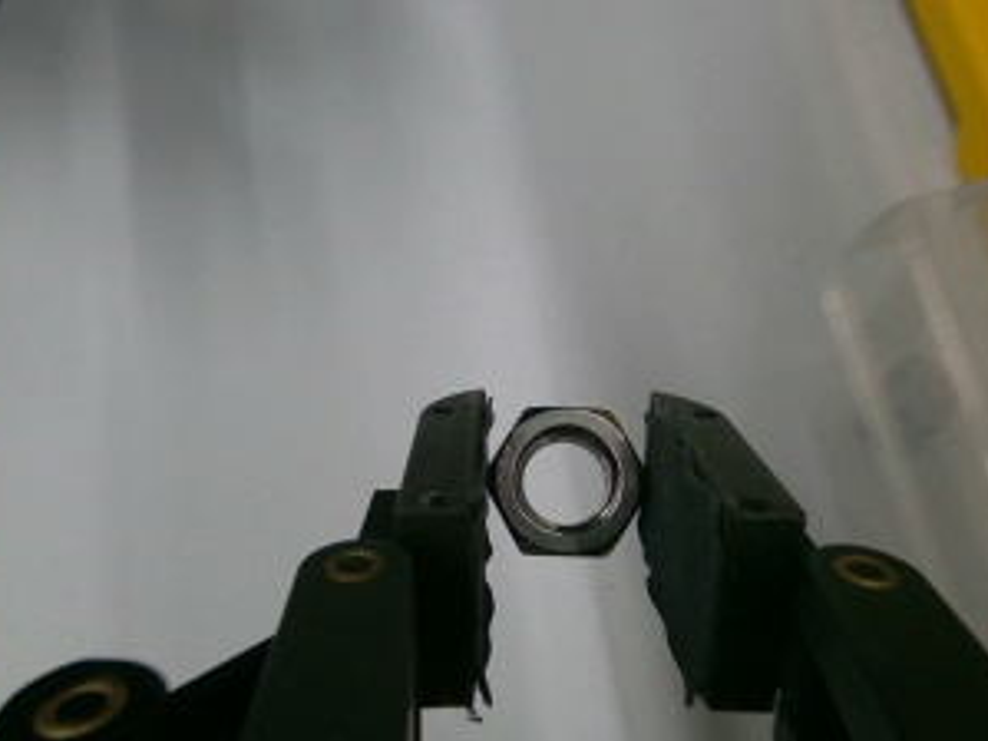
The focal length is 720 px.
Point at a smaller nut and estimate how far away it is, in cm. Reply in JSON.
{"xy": [586, 428], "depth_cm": 9.2}
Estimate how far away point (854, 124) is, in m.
0.214
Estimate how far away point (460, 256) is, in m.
0.215
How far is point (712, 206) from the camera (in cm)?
21.1
